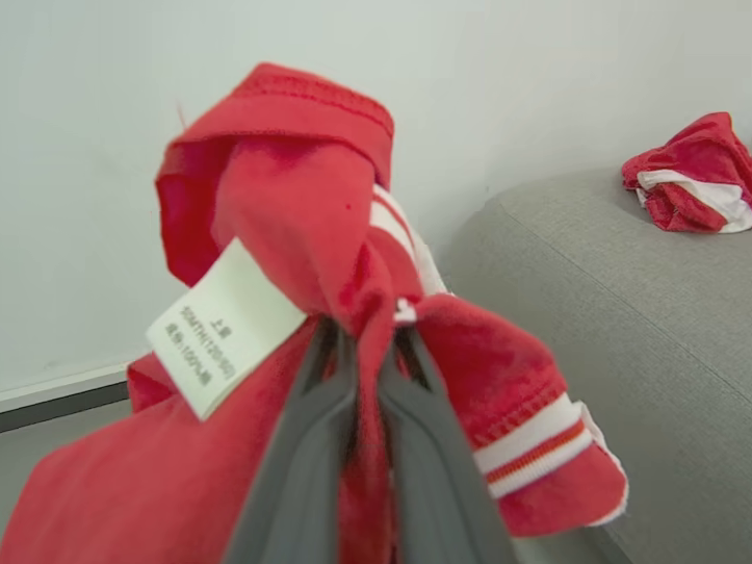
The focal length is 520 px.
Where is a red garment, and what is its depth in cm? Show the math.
Location: (700, 183)
Endpoints: (672, 139), (727, 232)
Size in the image = √((727 - 672)² + (232 - 139)²) = 108 px
True size ≈ 11.2 cm
Distance from the camera = focal length · true size / size in the image = 520 · 11.2 / 108 = 53.9 cm
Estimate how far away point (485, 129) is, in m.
0.752
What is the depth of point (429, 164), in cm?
74.2
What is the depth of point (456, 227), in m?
0.838
